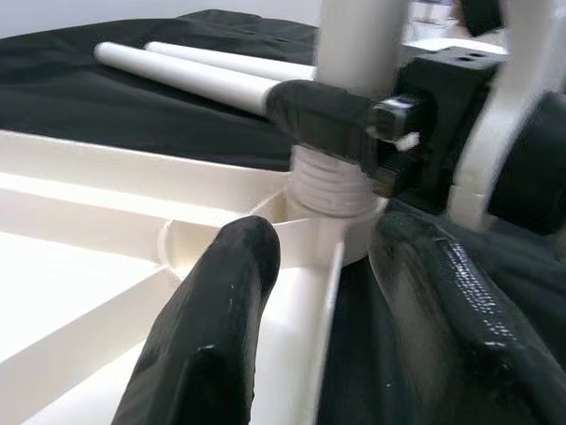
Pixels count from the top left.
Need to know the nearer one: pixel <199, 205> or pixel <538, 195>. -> Pixel <538, 195>.
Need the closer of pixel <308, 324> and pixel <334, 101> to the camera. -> Pixel <334, 101>.
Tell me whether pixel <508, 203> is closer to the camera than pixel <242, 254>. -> No.
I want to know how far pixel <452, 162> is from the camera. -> Roughly 127 millimetres.
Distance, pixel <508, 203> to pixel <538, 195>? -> Roughly 9 millimetres.
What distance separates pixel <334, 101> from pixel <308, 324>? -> Roughly 97 millimetres.
